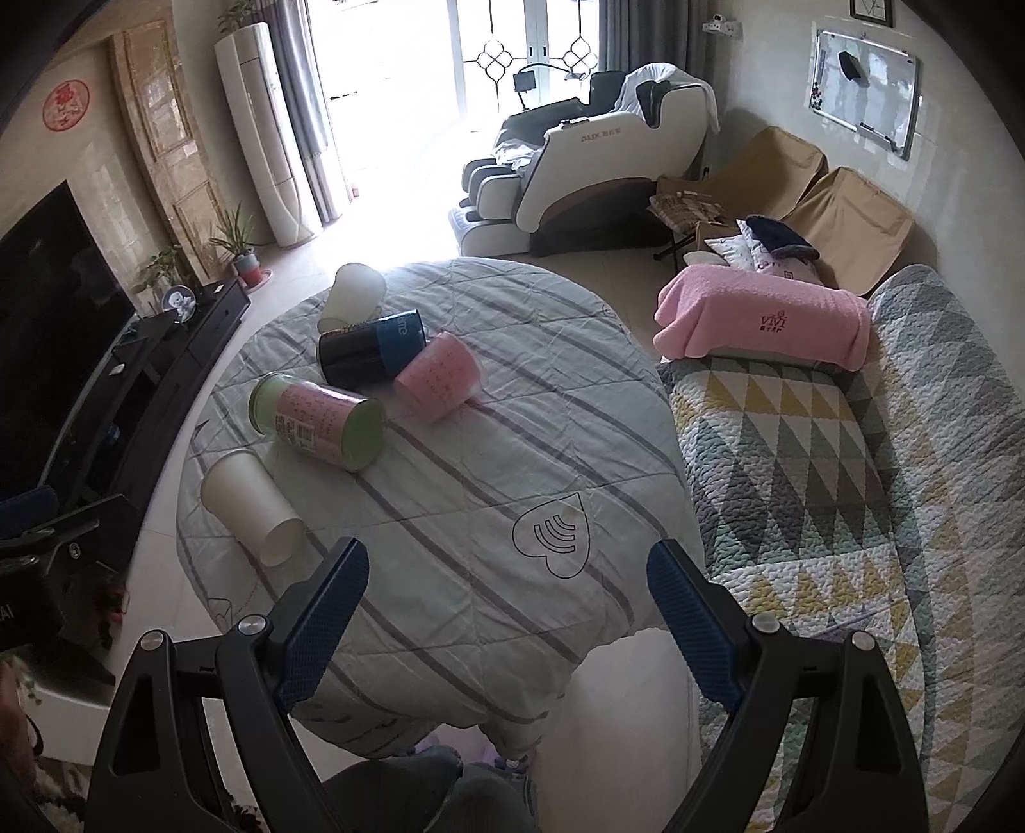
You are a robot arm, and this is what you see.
Prompt: Would the left-right distance between the pink cup at (439, 380) and the white paper cup at (240, 493) start shrinking if the pink cup at (439, 380) rolled toward the left of the picture?
Response: Yes.

Prompt: If the pink cup at (439, 380) were pushed straight toward the white paper cup at (240, 493), which way would it move from the camera's view, left or right?
Response: Left.

